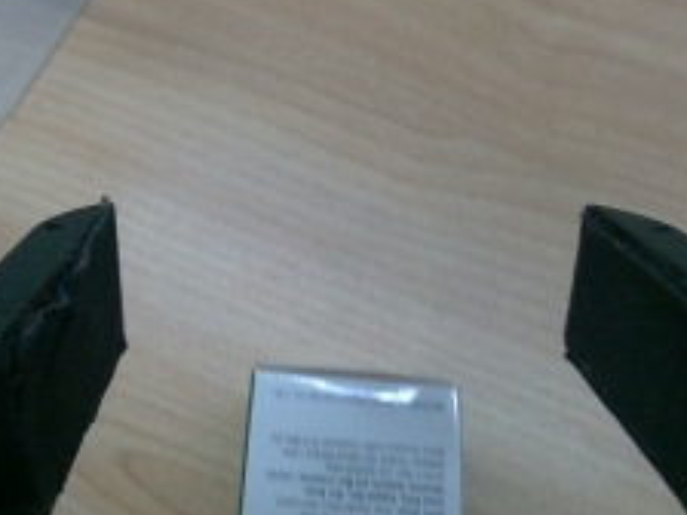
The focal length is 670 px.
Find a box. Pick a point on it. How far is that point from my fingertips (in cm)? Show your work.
Where the fingertips would meet: pixel (339, 240), depth ≈ 11.2 cm
Box: pixel (351, 467), depth ≈ 13.6 cm
Forward = object depth - fingertip depth = 13.6 - 11.2 = 2.4 cm
Right of the fingertips ≈ 0.4 cm
Down from the fingertips ≈ 4.8 cm
Total distance = sqrt(forward^2 + right^2 + down^2) = sqrt(2.4^2 + 0.4^2 + 4.8^2) = 5.4 cm
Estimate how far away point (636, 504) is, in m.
0.18
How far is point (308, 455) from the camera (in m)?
0.14
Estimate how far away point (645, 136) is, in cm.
21.7
